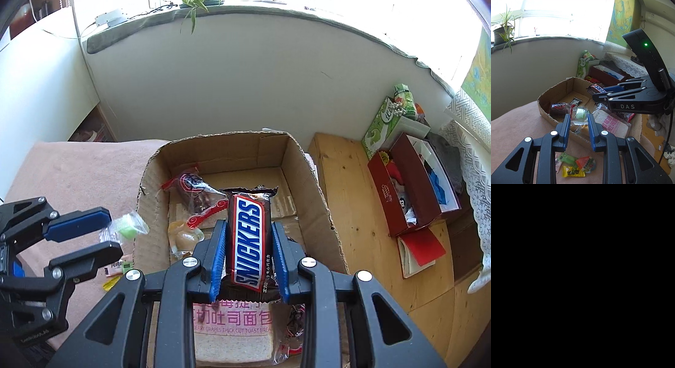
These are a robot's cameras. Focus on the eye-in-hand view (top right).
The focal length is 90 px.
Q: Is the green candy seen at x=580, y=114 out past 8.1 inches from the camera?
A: nope
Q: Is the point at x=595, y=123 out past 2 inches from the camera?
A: yep
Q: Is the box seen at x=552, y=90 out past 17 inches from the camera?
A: nope
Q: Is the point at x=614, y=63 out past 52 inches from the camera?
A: nope
